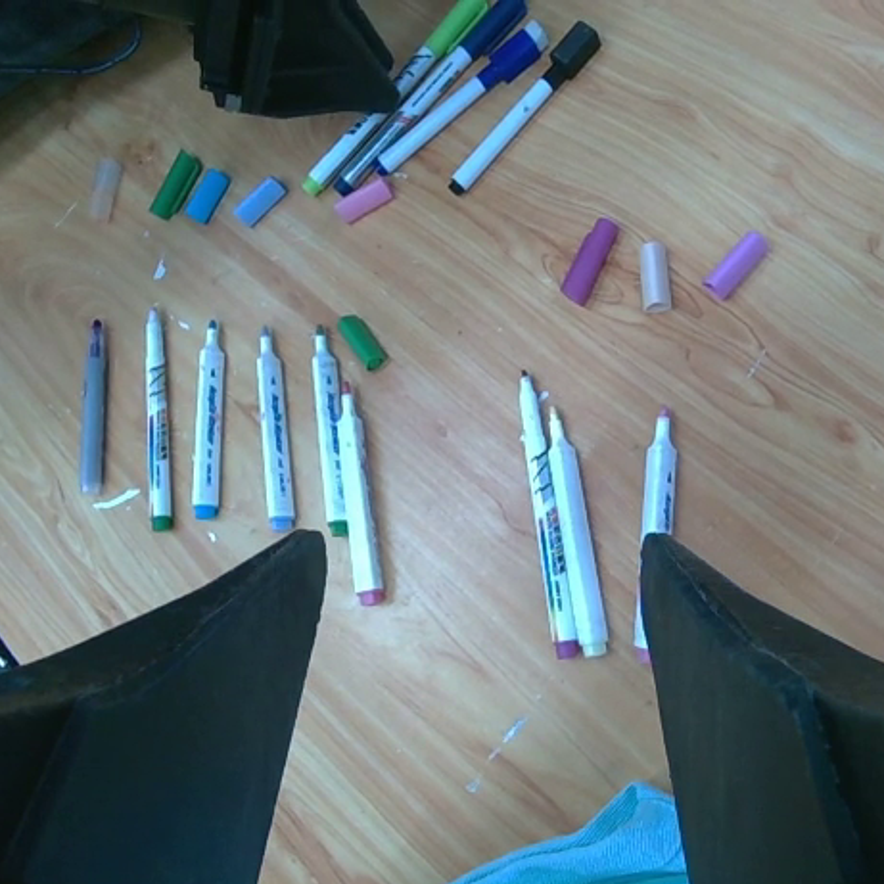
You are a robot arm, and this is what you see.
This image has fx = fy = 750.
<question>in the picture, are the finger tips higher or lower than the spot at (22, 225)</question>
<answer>lower</answer>
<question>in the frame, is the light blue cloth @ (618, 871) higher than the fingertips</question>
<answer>no</answer>
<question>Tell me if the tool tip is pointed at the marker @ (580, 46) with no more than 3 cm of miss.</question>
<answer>no</answer>
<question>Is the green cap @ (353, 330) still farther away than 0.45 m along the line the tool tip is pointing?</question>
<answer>no</answer>
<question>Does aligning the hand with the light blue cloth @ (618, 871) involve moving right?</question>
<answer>yes</answer>
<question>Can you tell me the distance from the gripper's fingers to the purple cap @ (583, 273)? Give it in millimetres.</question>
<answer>229 mm</answer>
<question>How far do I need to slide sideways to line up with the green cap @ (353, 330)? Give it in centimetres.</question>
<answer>left 7.5 cm</answer>
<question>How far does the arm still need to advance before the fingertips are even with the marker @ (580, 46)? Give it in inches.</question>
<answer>12.2 in</answer>
